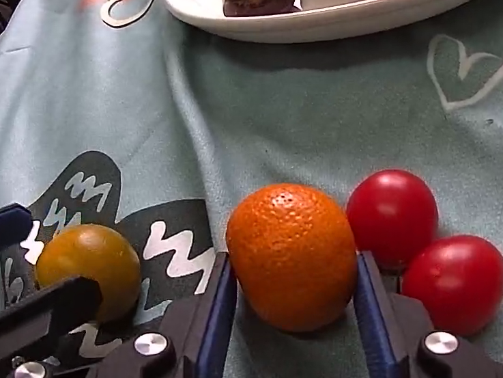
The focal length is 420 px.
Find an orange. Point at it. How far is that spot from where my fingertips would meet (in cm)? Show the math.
Where the fingertips would meet: pixel (302, 274), depth ≈ 12.9 cm
Orange: pixel (292, 255), depth ≈ 10.5 cm
Ahead = object depth - fingertip depth = 10.5 - 12.9 = -2.4 cm
Right of the fingertips ≈ -0.3 cm
Down from the fingertips ≈ -1.2 cm
Distance = sqrt(ahead^2 + right^2 + down^2) = sqrt((-2.4)^2 + (-0.3)^2 + (-1.2)^2) = 2.7 cm
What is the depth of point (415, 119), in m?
0.171
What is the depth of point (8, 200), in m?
0.212
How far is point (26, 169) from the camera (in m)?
0.228
